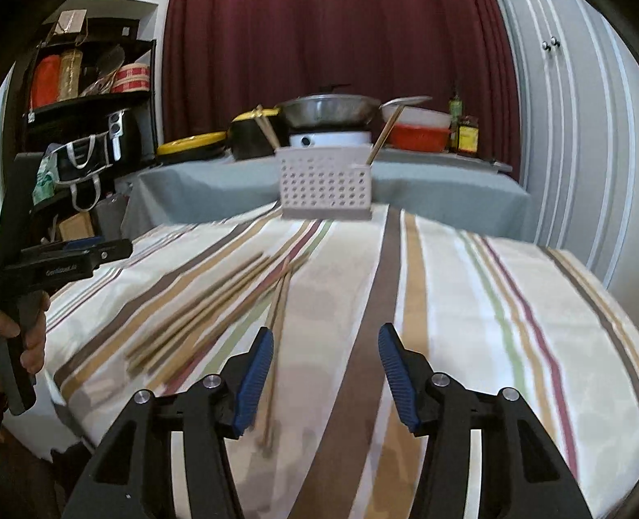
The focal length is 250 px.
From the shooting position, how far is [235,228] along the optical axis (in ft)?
1.62

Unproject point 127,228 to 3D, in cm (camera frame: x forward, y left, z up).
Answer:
(85.3, 84.3, 14.6)

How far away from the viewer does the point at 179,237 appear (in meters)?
0.48

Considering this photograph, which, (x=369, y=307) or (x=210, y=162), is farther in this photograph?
(x=210, y=162)

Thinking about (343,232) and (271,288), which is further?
(343,232)

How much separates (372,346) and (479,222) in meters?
0.49

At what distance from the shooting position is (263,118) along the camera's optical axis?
16.85 inches

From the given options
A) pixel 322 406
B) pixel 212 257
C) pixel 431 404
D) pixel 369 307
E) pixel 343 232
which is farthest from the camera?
pixel 343 232

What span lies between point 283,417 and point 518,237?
2.145 ft

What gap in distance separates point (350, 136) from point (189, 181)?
20.87 inches

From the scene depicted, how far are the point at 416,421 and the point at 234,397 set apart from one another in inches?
2.27

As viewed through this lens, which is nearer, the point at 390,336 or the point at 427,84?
the point at 390,336

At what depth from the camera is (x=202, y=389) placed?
0.07 meters

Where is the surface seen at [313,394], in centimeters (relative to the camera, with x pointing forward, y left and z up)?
(16.0, 0.5, -9.6)

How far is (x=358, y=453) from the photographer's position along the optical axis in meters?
0.12

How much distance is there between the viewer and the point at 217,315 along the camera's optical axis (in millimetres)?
247

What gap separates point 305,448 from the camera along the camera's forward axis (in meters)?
0.12

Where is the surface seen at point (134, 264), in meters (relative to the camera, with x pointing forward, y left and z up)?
(0.380, 0.353, -0.006)

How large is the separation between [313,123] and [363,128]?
0.15 metres

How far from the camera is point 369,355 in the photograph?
0.619ft

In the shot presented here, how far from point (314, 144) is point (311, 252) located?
405 mm

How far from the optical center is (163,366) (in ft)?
0.59

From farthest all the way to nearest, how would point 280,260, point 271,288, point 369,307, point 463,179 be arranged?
point 463,179, point 280,260, point 271,288, point 369,307
